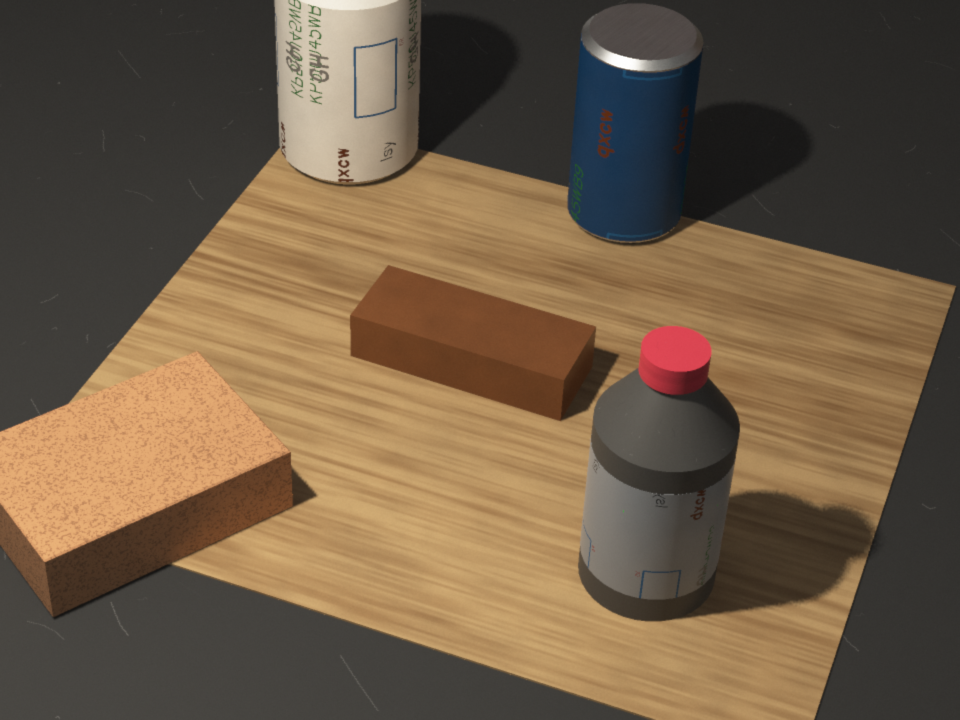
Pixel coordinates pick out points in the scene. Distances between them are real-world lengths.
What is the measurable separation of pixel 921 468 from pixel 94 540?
16.13 inches

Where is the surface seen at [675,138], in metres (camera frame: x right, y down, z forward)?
(0.107, -0.121, 1.078)

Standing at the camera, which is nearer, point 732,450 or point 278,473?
point 732,450

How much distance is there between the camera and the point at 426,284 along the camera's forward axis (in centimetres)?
104.2

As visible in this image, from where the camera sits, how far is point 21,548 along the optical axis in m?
0.895

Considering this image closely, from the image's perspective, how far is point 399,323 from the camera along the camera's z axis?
1017 mm

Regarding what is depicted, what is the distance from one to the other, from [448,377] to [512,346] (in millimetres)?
39

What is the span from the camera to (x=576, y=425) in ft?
3.296

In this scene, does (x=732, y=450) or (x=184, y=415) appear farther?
(x=184, y=415)

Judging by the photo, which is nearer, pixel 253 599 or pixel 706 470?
pixel 706 470

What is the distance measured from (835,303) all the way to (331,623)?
0.357 meters

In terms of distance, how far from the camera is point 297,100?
3.679 ft

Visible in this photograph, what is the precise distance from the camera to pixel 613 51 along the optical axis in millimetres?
1047

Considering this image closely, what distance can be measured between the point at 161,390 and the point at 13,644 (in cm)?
14.5

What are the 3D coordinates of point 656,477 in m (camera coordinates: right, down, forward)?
(0.076, 0.050, 0.847)

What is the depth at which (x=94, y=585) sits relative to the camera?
898 mm

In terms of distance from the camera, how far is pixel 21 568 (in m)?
0.909
